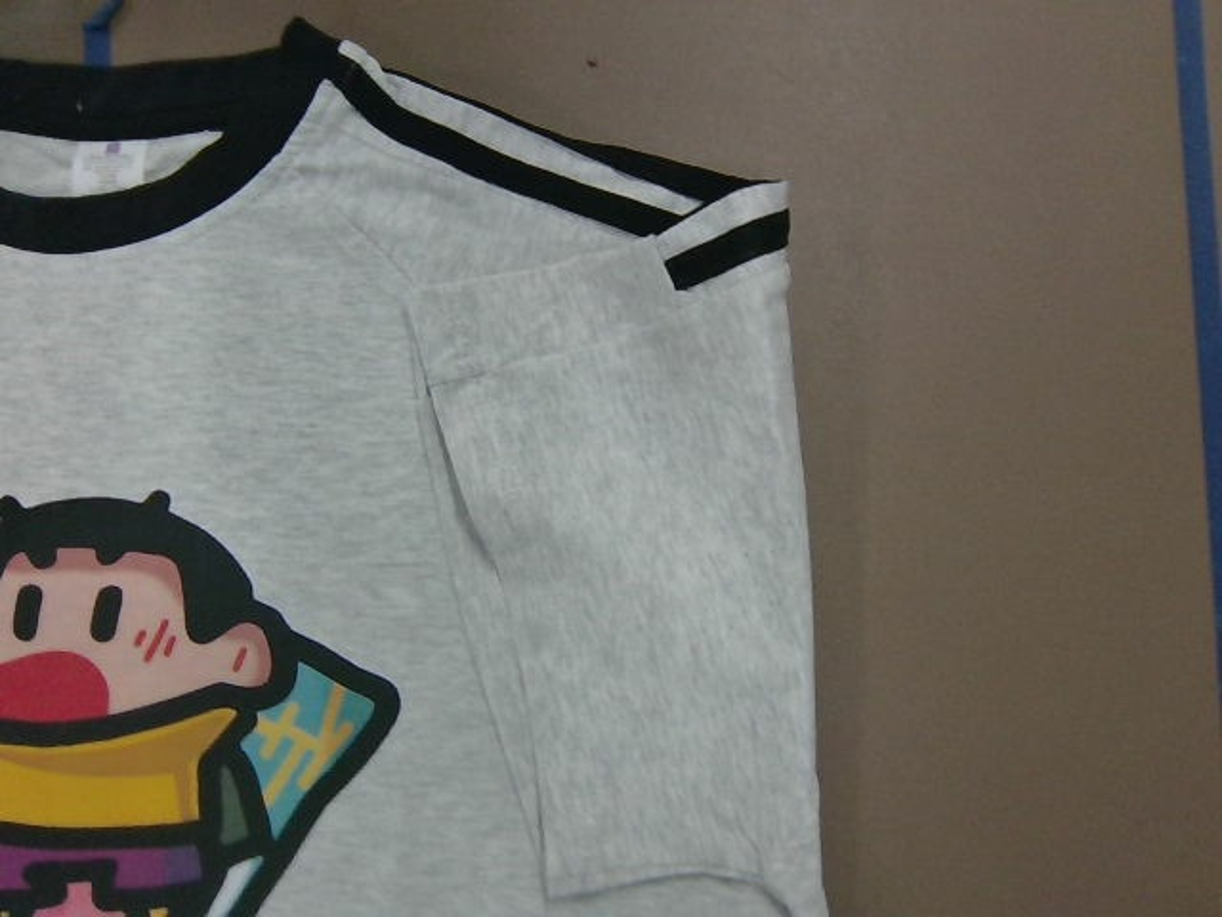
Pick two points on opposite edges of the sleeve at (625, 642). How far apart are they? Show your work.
Real size: about 20.7 cm
Edge pixels: (596, 254), (643, 881)
Size in pixels = sqrt((643 - 596)^2 + (881 - 254)^2) = 629 px
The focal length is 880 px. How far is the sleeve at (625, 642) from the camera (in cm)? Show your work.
Distance = focal length * real size / size in pixels = 880 * 20.7 / 629 = 29.0 cm
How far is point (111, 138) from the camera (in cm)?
32.3
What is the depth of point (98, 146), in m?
0.322
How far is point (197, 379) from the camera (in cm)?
31.2
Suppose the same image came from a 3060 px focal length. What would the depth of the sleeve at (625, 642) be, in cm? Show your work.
Distance = focal length * real size / size in pixels = 3060 * 20.7 / 629 = 100.7 cm
